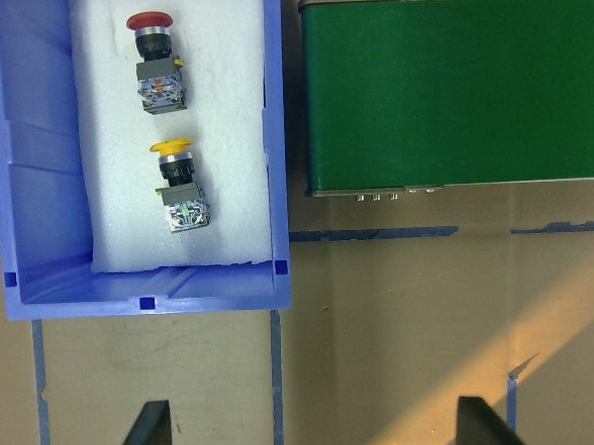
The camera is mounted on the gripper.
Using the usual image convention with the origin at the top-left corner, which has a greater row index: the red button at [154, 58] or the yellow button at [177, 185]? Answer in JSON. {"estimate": "the yellow button"}
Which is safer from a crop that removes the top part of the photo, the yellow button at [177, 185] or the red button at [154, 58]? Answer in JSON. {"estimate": "the yellow button"}
